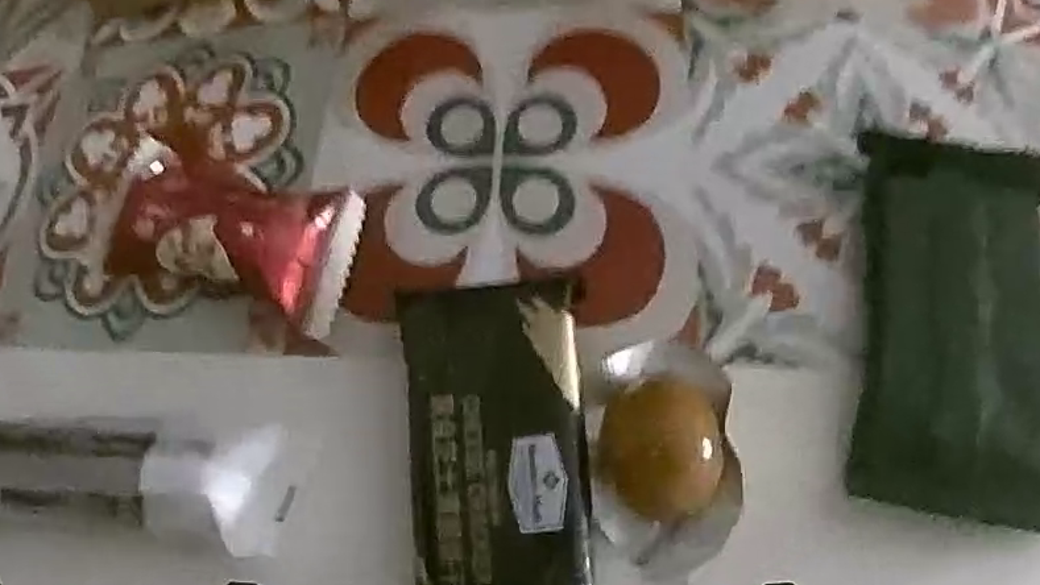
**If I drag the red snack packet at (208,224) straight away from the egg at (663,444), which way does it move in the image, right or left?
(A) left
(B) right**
(A)

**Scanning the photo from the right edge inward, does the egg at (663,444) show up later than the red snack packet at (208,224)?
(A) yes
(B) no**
(B)

